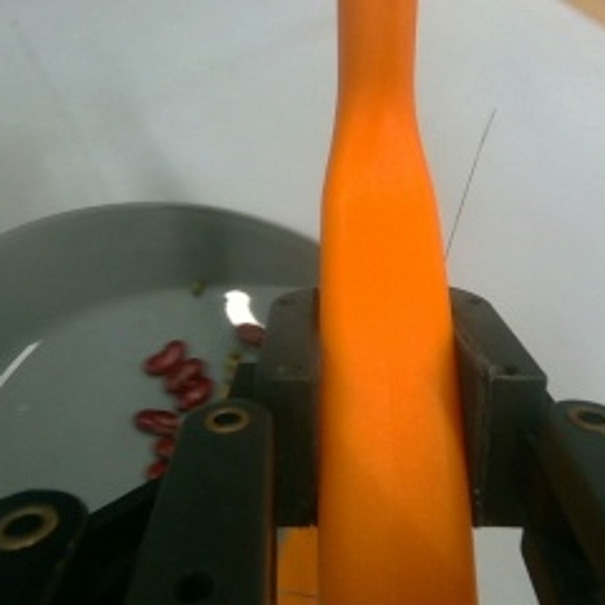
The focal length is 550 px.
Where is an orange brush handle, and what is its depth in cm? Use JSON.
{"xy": [397, 525], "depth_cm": 7.5}
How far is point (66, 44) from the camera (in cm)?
31.1
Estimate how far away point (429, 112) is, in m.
0.28
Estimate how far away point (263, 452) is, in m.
0.07
